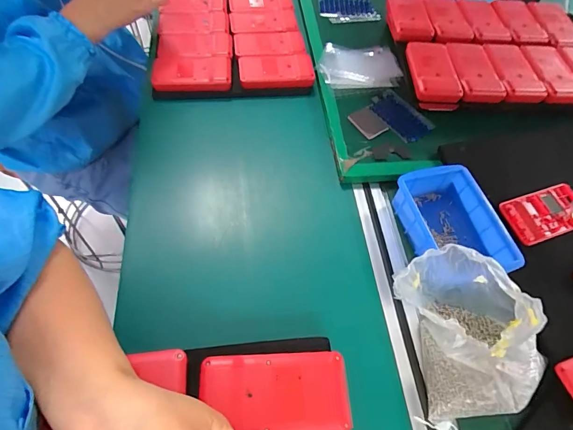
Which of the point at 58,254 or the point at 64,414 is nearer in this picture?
the point at 64,414

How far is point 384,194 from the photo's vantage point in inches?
19.88

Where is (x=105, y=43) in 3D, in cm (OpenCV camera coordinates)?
(-34.0, -32.1, 66.7)

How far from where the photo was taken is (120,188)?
0.672 meters

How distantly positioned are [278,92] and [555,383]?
51.7 centimetres

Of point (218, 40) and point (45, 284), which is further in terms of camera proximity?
point (218, 40)

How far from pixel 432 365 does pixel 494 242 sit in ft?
0.556

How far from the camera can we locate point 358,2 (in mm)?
701

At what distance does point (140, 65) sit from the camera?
70.8cm

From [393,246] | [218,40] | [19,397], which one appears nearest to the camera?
[19,397]

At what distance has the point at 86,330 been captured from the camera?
259 mm

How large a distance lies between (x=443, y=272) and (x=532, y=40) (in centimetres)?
48.8

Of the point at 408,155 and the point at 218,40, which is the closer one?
the point at 408,155

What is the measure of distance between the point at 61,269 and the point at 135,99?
50.9 centimetres

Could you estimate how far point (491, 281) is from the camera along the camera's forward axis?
13.93 inches

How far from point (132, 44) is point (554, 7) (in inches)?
31.71

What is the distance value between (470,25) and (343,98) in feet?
0.834

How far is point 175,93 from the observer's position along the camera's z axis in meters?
0.555

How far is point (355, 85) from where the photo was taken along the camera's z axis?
56.7 centimetres

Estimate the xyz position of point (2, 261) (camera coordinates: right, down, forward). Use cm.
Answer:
(-19.4, 3.1, 24.3)

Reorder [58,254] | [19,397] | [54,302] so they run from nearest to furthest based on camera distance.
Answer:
[19,397] < [54,302] < [58,254]

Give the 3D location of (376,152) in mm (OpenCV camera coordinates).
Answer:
(129, -89, 506)

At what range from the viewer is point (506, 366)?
1.090ft
